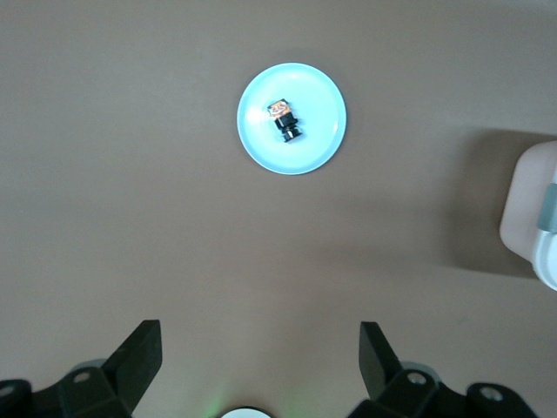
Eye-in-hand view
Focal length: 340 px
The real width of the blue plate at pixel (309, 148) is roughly 18.8 cm.
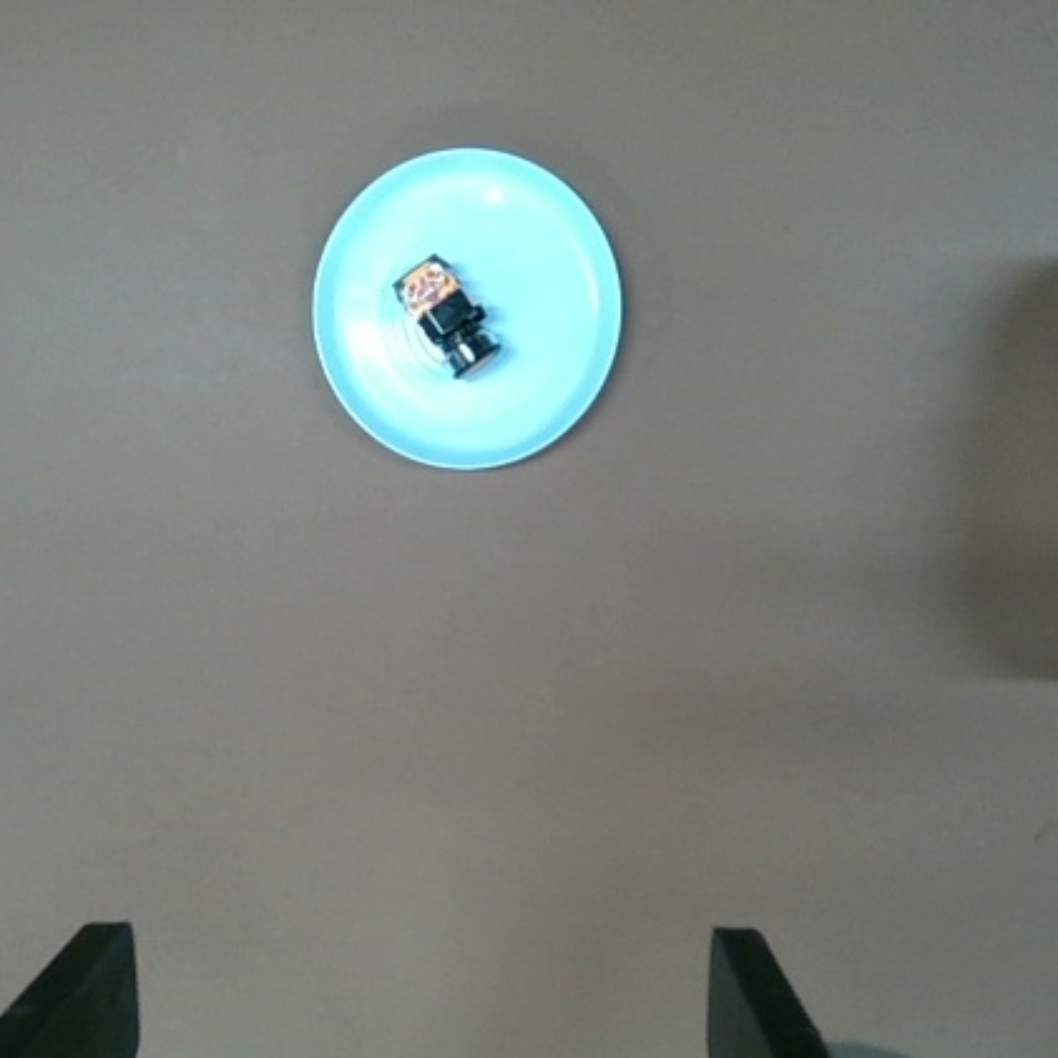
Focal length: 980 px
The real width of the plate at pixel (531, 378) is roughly 18.6 cm.
